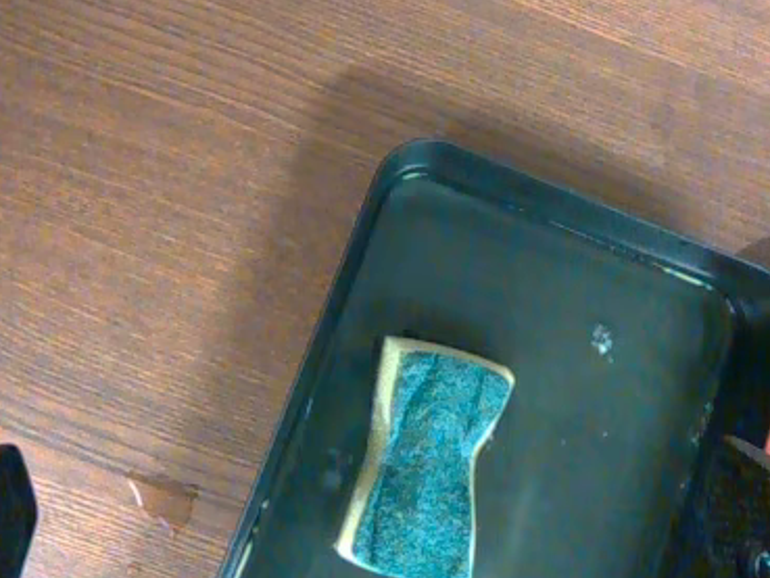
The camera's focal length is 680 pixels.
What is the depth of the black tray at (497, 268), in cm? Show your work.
Physical size ≈ 18.5 cm
Edges: (304, 367), (687, 517)
Apparent size = sqrt((687 - 304)^2 + (517 - 367)^2) = 411 px
Distance = focal length * physical size / apparent size = 680 * 18.5 / 411 = 30.6 cm
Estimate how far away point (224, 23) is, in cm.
32.5
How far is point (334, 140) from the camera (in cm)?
32.1
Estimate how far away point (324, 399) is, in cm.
30.2
